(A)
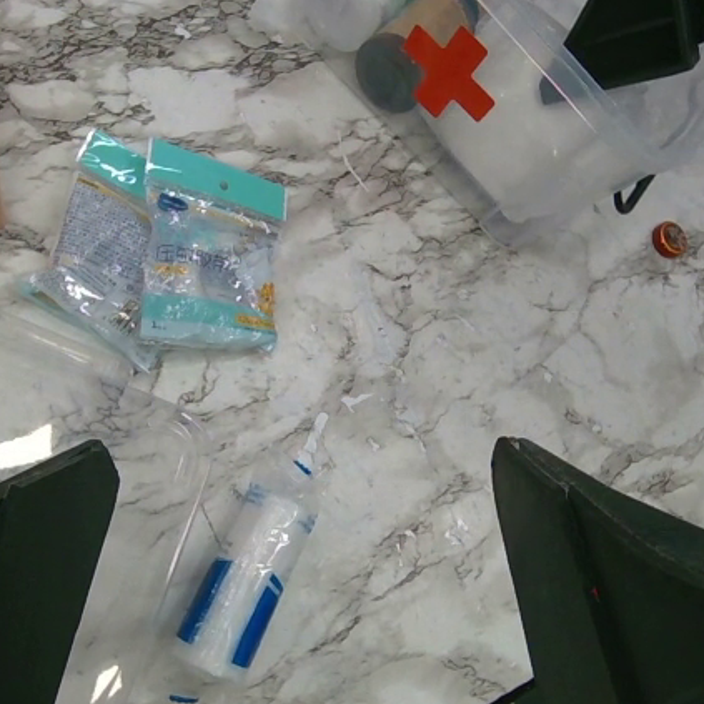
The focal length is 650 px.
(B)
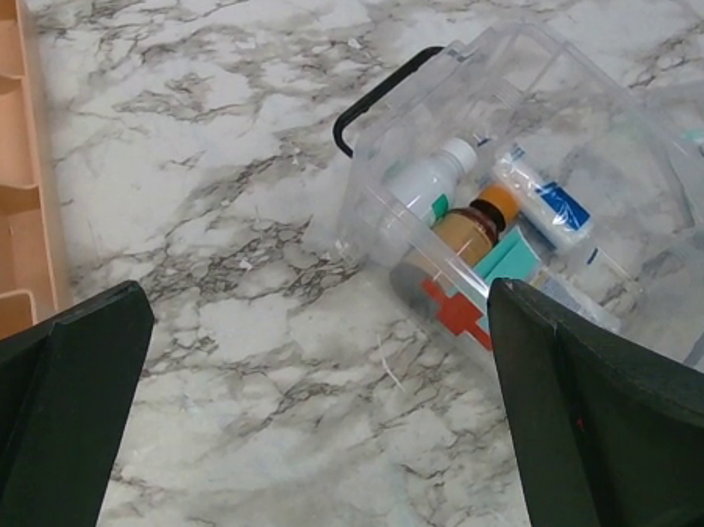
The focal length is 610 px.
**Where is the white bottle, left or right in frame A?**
left

